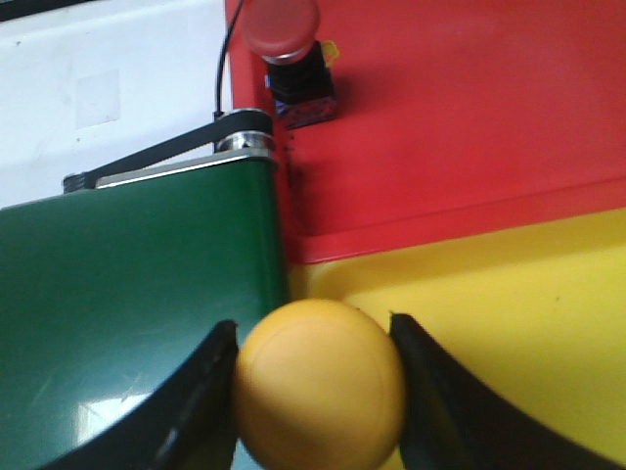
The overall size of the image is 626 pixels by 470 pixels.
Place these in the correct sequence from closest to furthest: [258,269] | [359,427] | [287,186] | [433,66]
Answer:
1. [359,427]
2. [258,269]
3. [287,186]
4. [433,66]

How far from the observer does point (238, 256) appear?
0.20 metres

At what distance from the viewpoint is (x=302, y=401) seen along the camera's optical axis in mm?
93

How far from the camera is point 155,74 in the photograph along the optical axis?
331 mm

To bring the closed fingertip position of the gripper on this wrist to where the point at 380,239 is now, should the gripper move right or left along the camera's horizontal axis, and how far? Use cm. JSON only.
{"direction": "right", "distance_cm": 3.1}

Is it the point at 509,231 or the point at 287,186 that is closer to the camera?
the point at 509,231

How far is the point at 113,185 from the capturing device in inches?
8.68

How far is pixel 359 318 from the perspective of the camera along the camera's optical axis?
10.1cm

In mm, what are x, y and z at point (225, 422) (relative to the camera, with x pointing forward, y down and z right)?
(91, 37, -16)

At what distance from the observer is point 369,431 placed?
0.09 metres

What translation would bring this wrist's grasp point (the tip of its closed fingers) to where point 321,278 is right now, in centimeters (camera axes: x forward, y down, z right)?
(11.6, -0.5, 0.3)

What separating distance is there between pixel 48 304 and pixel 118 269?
1.26 inches

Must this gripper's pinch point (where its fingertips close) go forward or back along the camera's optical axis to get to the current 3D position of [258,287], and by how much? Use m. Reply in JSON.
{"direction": "forward", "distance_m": 0.079}

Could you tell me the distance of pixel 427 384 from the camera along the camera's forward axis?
0.270ft

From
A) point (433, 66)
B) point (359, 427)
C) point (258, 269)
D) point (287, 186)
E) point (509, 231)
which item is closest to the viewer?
point (359, 427)

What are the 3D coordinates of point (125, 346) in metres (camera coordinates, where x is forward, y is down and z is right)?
(0.194, 0.049, -0.074)

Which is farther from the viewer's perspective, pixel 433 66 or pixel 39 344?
pixel 433 66

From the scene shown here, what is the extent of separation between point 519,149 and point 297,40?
13.9 centimetres

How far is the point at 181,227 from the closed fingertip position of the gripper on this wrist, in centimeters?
11.3

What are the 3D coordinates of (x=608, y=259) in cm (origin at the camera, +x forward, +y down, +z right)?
(24.5, 1.8, 15.1)

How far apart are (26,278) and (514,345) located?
22.6cm

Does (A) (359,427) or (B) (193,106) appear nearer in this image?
(A) (359,427)

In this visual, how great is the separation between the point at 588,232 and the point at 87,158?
11.52 inches

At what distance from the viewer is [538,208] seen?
0.23 metres

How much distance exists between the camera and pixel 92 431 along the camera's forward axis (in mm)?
184

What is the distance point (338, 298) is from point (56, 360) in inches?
5.15

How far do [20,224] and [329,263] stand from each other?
0.14 meters
